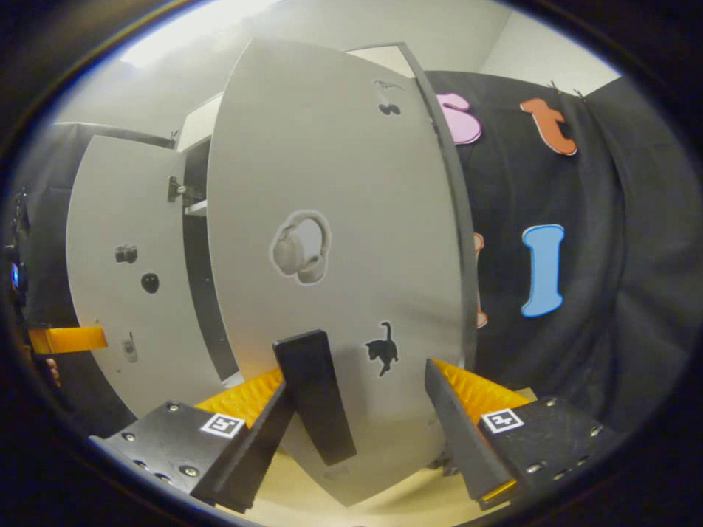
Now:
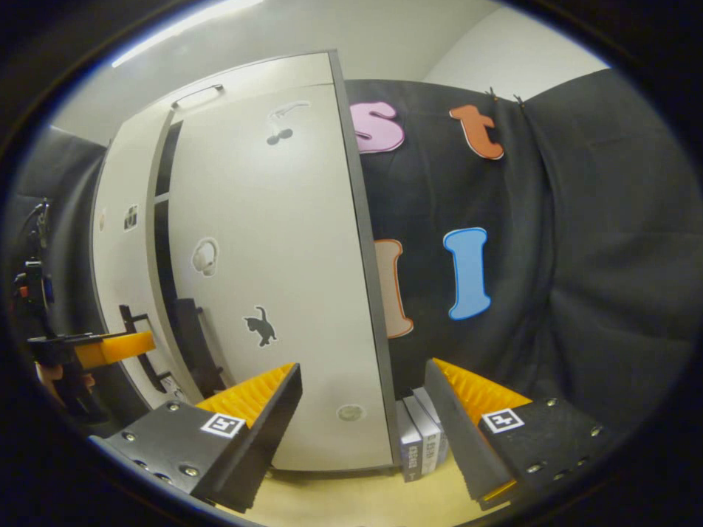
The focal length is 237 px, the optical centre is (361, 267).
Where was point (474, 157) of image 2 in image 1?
[549, 152]
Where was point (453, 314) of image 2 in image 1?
[525, 311]
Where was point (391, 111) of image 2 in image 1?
[464, 103]
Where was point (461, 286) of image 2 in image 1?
[536, 284]
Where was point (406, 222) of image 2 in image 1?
[487, 216]
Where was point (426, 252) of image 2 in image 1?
[504, 248]
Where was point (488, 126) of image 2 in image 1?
[559, 121]
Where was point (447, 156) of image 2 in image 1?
[523, 150]
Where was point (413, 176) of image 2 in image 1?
[494, 169]
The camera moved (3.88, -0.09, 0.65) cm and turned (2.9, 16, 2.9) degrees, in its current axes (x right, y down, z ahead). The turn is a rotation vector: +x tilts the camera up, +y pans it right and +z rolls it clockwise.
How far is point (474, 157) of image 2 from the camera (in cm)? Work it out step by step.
In image 1: (549, 152)
Lens distortion: too large to triangulate
Depth by eye ≈ 61.4 cm
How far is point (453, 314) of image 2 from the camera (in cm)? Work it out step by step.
In image 1: (525, 311)
Lens distortion: too large to triangulate
Depth by eye ≈ 63.7 cm
